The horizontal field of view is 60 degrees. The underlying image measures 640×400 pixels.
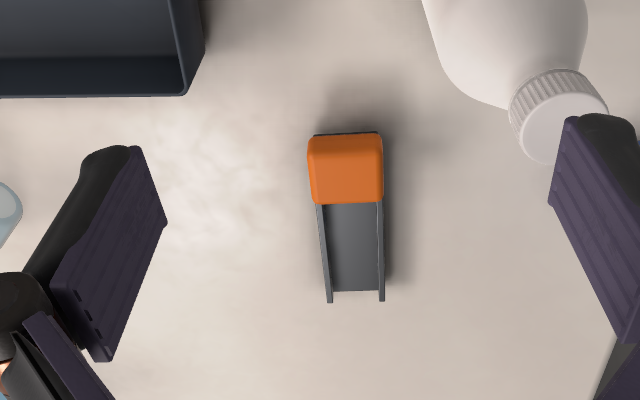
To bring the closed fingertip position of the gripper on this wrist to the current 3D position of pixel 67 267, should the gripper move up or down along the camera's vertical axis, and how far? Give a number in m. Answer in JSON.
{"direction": "down", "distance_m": 0.019}

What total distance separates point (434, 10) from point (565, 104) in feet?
0.36

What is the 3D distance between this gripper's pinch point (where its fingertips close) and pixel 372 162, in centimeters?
26.5

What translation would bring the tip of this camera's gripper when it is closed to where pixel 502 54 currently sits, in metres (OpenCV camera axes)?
(0.069, -0.053, 0.096)

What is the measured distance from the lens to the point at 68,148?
461mm

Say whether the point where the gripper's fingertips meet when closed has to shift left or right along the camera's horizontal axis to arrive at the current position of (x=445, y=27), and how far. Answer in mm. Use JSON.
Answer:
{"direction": "right", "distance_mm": 52}

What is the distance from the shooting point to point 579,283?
54.3 cm

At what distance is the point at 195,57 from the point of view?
0.37 metres

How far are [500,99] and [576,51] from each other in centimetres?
3.5

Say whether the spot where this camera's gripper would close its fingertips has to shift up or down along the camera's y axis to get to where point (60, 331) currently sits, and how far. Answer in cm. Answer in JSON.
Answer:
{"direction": "down", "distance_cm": 2.9}

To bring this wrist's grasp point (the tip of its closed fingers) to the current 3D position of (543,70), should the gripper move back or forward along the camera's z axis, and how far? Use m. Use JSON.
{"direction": "forward", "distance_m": 0.074}

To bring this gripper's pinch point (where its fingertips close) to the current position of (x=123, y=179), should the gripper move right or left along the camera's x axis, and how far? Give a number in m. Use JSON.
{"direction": "left", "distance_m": 0.050}

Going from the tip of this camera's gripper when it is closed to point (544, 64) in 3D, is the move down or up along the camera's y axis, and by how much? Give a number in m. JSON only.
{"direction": "up", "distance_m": 0.046}

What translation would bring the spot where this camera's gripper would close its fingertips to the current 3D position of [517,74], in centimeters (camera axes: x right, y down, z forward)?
(7.2, -4.3, 8.8)

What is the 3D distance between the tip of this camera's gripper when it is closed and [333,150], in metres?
0.26

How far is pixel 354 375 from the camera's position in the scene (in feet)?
2.14

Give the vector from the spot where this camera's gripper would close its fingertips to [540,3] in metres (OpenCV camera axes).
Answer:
(0.085, -0.075, 0.099)

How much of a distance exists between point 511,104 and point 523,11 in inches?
1.79

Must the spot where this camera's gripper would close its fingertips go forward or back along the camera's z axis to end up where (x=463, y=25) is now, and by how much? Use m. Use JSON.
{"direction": "forward", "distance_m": 0.116}

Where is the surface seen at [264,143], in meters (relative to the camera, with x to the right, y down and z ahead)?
(-0.045, -0.046, 0.452)
